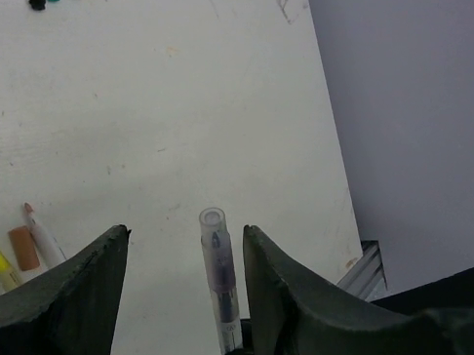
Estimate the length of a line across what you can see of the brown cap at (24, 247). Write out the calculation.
Physical size ≈ 3.0 cm
Endpoints: (17, 227), (31, 268)
Size in the image = √((31 − 17)² + (268 − 227)²) = 43 px
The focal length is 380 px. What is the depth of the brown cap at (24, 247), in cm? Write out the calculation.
Depth = focal length × physical size ÷ size in the image = 380 × 3.0 ÷ 43 = 26.5 cm
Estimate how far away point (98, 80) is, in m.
0.332
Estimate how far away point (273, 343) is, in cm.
8.8
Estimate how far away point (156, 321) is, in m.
0.345
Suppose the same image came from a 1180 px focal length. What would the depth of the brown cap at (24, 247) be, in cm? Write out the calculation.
Depth = focal length × physical size ÷ size in the image = 1180 × 3.0 ÷ 43 = 82.3 cm
